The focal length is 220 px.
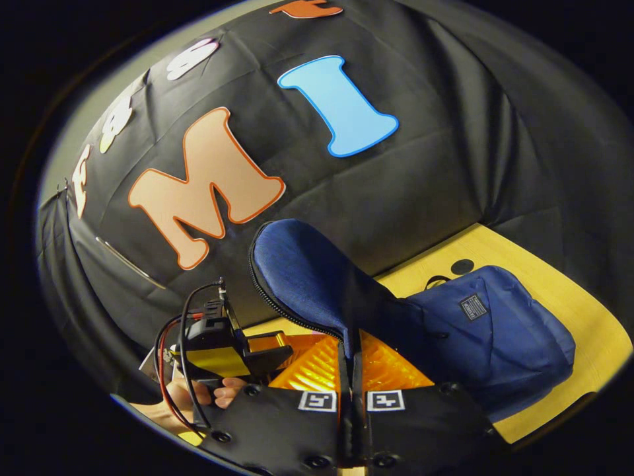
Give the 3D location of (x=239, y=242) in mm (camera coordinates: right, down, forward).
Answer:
(-194, 13, 501)

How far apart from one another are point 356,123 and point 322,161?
0.405 feet

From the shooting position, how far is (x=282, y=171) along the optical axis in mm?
438

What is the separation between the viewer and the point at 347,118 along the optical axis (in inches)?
15.11

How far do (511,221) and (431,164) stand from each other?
340mm

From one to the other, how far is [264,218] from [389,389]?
1.498 feet

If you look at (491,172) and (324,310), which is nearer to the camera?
(324,310)

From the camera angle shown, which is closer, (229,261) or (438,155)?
(438,155)

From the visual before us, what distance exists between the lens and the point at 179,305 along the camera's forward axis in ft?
2.086

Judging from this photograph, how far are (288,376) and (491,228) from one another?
26.83 inches

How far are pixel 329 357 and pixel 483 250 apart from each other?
0.508m

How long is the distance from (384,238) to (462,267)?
0.708 ft

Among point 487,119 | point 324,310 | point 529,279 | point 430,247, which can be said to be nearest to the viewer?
point 324,310

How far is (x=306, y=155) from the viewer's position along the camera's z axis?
0.426m

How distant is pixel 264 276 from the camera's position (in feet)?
0.425

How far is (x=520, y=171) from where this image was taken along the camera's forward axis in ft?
1.155

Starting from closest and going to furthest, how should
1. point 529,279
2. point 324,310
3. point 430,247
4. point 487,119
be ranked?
1. point 324,310
2. point 529,279
3. point 487,119
4. point 430,247

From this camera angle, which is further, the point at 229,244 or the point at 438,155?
the point at 229,244

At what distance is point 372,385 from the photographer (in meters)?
0.071

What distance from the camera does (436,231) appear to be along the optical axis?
1.653 ft

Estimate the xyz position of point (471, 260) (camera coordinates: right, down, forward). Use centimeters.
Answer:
(36.9, 6.0, 40.8)

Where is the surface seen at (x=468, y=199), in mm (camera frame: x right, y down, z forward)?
(398, -121, 450)

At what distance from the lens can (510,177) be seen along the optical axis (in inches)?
14.71
